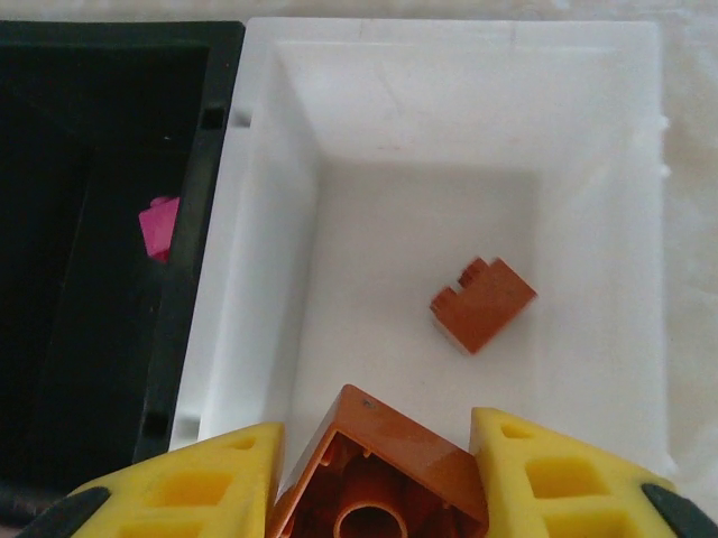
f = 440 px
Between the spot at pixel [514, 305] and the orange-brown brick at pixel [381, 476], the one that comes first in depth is the orange-brown brick at pixel [381, 476].
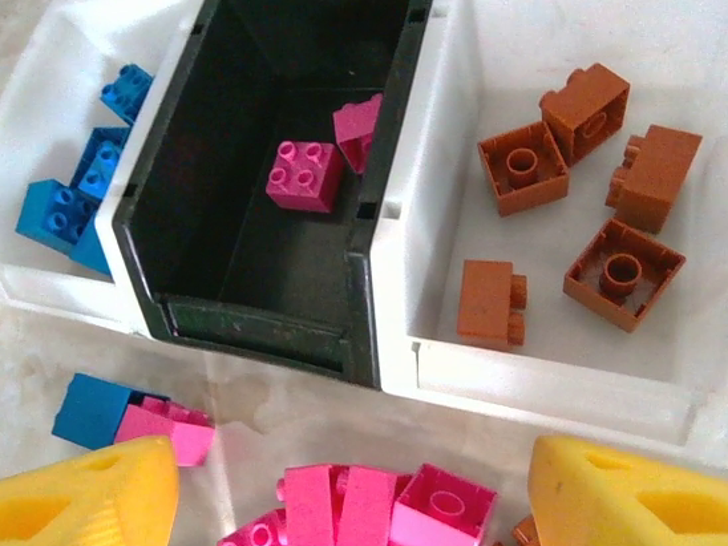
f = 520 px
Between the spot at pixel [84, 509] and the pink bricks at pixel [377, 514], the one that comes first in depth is the spot at pixel [84, 509].
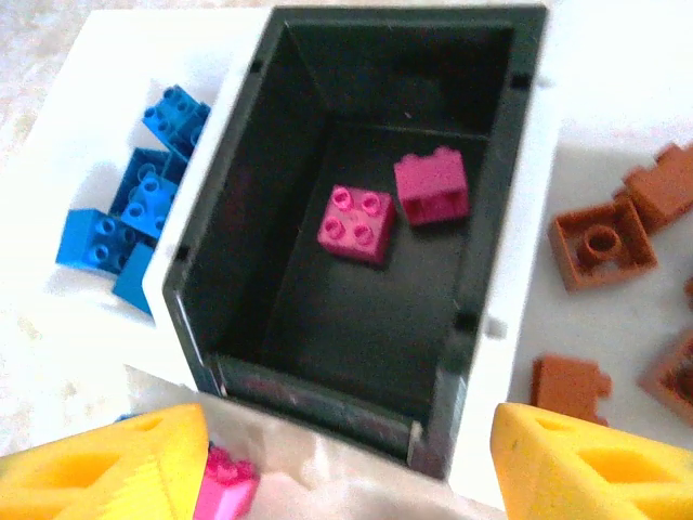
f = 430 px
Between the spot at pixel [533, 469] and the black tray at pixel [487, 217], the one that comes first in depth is the spot at pixel [533, 469].
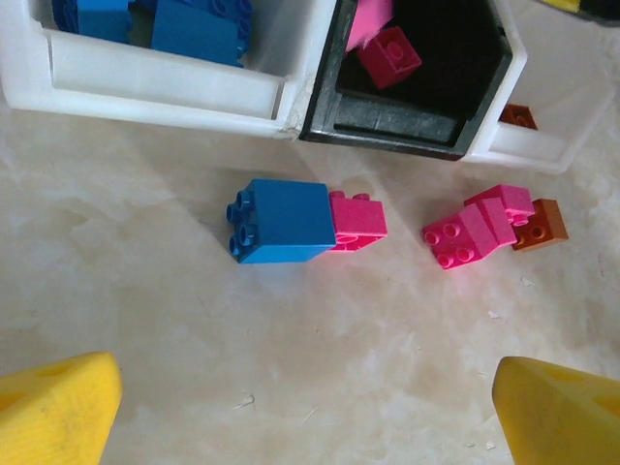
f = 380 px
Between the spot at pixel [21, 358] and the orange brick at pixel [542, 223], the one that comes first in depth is the spot at pixel [21, 358].
